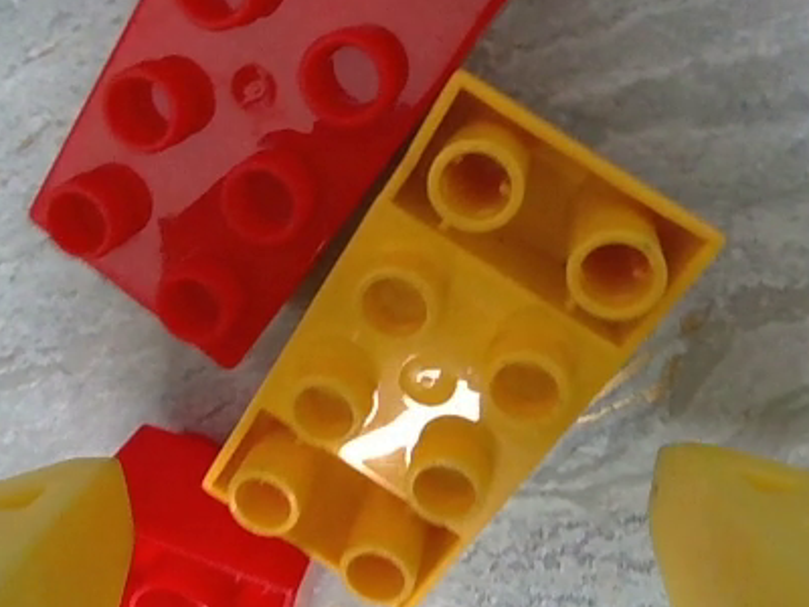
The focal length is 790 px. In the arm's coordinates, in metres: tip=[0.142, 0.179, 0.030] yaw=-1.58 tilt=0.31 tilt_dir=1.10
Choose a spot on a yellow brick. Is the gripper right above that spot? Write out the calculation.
Yellow brick: at (464, 338)
Spot straight below the gripper: (390, 488)
Error right in the image ≈ 0.009 m
Error up in the image ≈ 0.021 m
Image right, in the arm's axes = (cos(yaw), sin(yaw)) = (cos(-1.58), sin(-1.58)) = (-0.009, -1.000)
Image up, in the arm's axes = (-sin(yaw), cos(yaw)) = (1.000, -0.009)
Move = error right · image right + error up · image up = 0.009 · (-0.009, -1.000) + 0.021 · (1.000, -0.009) = (0.021, -0.009) m
Target = tip + move = (0.142, 0.179) + (0.021, -0.009) = (0.163, 0.170) m
Distance to move = √(0.021² + (-0.009)²) = 0.023 m
Lined up (within 0.02 m)? 0.023 ≥ 0.02, so no
